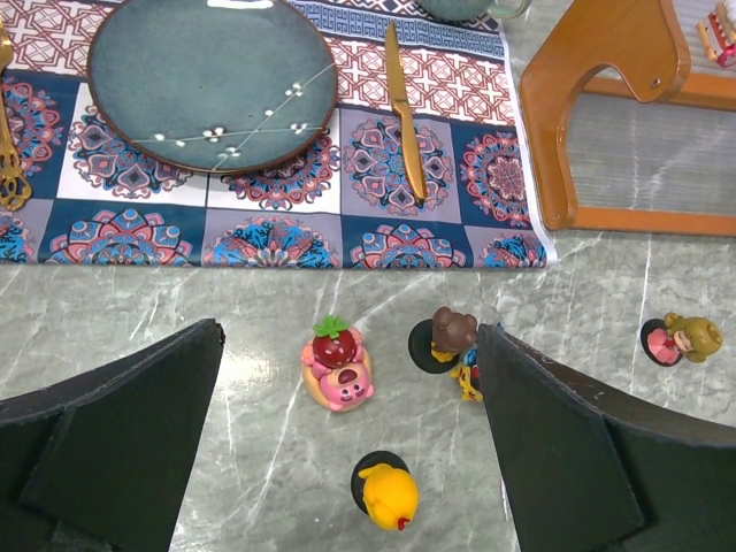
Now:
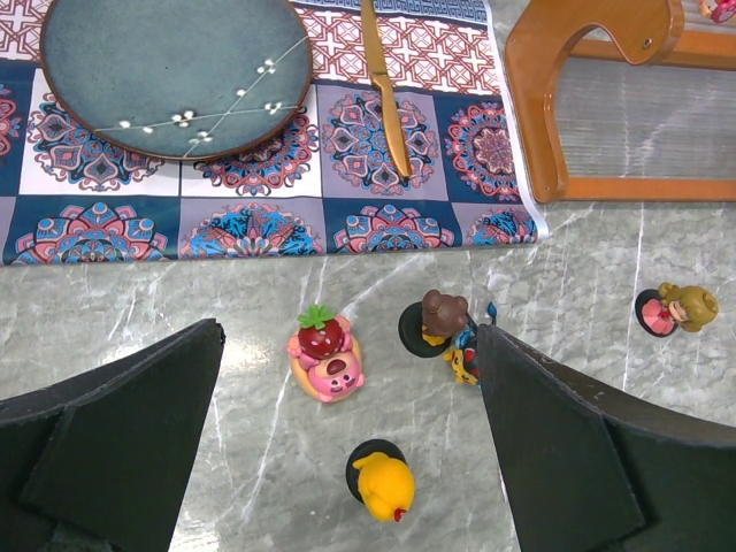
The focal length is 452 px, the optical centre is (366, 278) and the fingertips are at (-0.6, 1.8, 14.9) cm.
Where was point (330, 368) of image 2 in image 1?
[342, 377]
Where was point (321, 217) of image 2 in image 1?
[339, 233]
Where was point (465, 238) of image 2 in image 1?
[476, 260]
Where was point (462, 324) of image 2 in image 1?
[471, 342]
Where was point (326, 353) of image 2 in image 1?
[338, 362]
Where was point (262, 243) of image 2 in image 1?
[282, 254]
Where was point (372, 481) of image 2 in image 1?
[377, 488]
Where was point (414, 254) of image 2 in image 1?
[426, 273]
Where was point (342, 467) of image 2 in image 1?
[347, 476]
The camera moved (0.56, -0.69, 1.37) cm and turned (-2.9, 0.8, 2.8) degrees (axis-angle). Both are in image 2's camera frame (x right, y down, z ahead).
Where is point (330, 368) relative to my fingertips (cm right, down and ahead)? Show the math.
Same point in image 1: (342, 377)
Lens distortion: small
Without the rotation = (342, 377) rotated by (2.9, -0.8, -2.8) degrees = (340, 355)
Shift in y = 355 - 368 = -13 px
Pixels from centre = 355 - 278 = 77 px
Depth = (focal length · move down - pixels from centre · move ahead) / shift = (452 · (-0.69) - 77 · 1.37) / (-13) = (-311.88 - 105.49) / (-13) = -417.37 / (-13) = 32.1 cm
Right of the camera = (x - centre x) · depth / focal length = (330 - 366) · 32.1 / 452 = -2.6 cm
Down from the camera = (y - centre y) · depth / focal length = (368 - 278) · 32.1 / 452 = 6.4 cm
From the fingertips = (right, down, depth) - fingertips = (-2.6, 6.4, 32.1) - (-0.6, 1.8, 14.9) = (-2.0, 4.6, 17.2) cm
Between the fingers? no
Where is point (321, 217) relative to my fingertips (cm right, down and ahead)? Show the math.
Same point in image 1: (339, 233)
Lens distortion: small
Without the rotation = (339, 233) rotated by (2.9, -0.8, -2.8) degrees = (330, 211)
Shift in x = 330 - 321 = 9 px, too small to triangulate
Estimated depth ≈ 37.6 cm
Right of the camera = (x - centre x) · depth / focal length = (321 - 366) · 37.6 / 452 = -3.7 cm
Down from the camera = (y - centre y) · depth / focal length = (217 - 278) · 37.6 / 452 = -5.1 cm
From the fingertips = (right, down, depth) - fingertips = (-3.7, -5.1, 37.6) - (-0.6, 1.8, 14.9) = (-3.1, -6.9, 22.7) cm
Between the fingers? no
